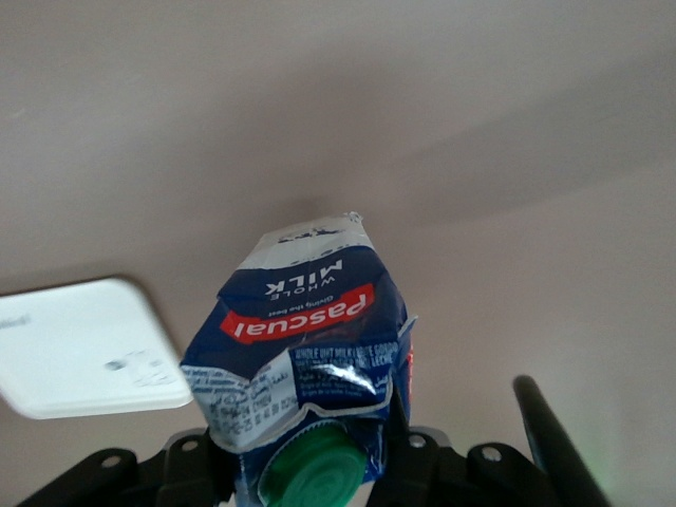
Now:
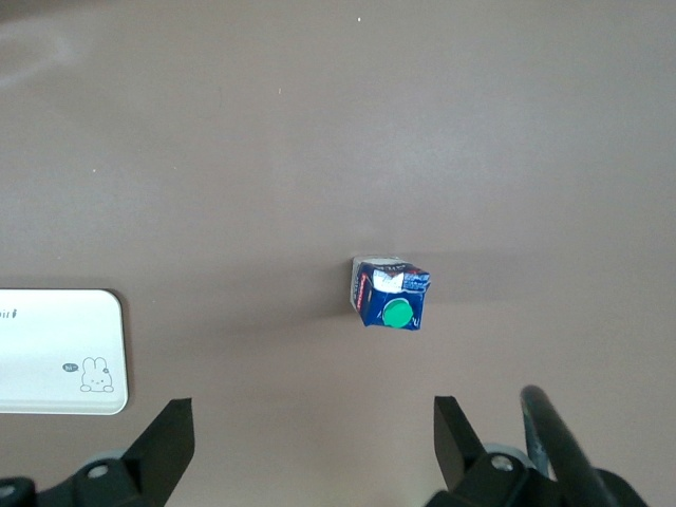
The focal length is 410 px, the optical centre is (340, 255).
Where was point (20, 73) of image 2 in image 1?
out of view
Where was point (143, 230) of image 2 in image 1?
[128, 188]
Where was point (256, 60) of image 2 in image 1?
out of view
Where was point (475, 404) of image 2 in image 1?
[658, 340]
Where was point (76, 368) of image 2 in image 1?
[120, 365]
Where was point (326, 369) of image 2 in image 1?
[433, 325]
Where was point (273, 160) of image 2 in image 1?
[288, 23]
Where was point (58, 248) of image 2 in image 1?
[33, 234]
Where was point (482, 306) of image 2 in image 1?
out of view
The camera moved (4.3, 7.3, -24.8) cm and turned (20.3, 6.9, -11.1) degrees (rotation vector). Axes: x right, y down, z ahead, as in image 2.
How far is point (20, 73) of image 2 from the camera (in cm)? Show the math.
Match in image 1: out of view, so can't triangulate
Estimated depth: about 64.7 cm
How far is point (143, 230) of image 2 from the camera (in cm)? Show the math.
Match in image 1: (128, 188)
Lens distortion: small
With the camera's turn undone = (128, 188) rotated by (-20.3, -6.9, 11.1) degrees = (68, 287)
Parallax in x = 68 - 143 = -75 px
Pixels from centre = 68 - 340 = -272 px
Depth = (focal length * move right - pixels from centre * move ahead) / parallax = (410 * 4.3 - (-272) * (-24.8)) / (-75) = (1763 - 6745.6) / (-75) = -4982.6 / (-75) = 66.4 cm
